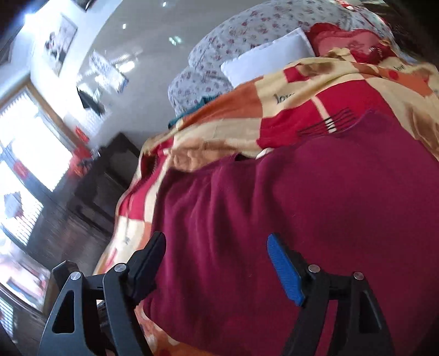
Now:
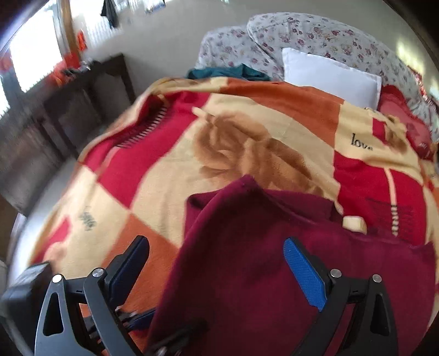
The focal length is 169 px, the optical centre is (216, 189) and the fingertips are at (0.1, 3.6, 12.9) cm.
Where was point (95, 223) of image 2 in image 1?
[129, 239]
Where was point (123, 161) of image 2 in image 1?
[137, 199]
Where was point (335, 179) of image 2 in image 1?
[261, 138]
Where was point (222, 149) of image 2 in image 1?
[180, 165]
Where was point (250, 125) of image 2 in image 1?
[192, 143]
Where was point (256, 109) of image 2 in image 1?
[197, 129]
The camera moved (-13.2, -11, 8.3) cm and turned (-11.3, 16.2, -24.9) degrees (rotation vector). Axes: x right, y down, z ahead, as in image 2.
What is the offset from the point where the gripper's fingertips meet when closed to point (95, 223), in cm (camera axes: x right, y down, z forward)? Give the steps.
Match in image 1: (129, 239)
Lens distortion: too large to triangulate
Depth by eye ≈ 19.9 cm
Right of the camera ≈ -17.8 cm
Down from the camera ≈ 5.1 cm
Offset = (right, down, depth) − fingertips = (-17.8, 5.1, 19.9) − (0.1, 3.6, 12.9) = (-17.9, 1.5, 7.0) cm
Between the fingers? no
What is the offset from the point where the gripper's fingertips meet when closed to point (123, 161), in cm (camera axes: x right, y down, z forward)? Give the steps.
Match in image 1: (137, 199)
Lens distortion: noticeable, but triangulation still works here
Corrected for the turn = (137, 199) rotated by (11.3, -16.2, 24.9) degrees = (78, 110)
Disparity in y = 110 − 161 = -51 px
Pixels from centre = 110 − 189 = -79 px
Depth = (focal length × move down − pixels from centre × move ahead) / disparity = (169 × (-11) − (-79) × 8.3) / (-51) = (-1859 − (-655.7)) / (-51) = -1203.3 / (-51) = 23.6 cm
Right of the camera ≈ -14.6 cm
Down from the camera ≈ -4.4 cm
Offset = (right, down, depth) − fingertips = (-14.6, -4.4, 23.6) − (0.1, 3.6, 12.9) = (-14.7, -8.0, 10.7) cm
Between the fingers? no
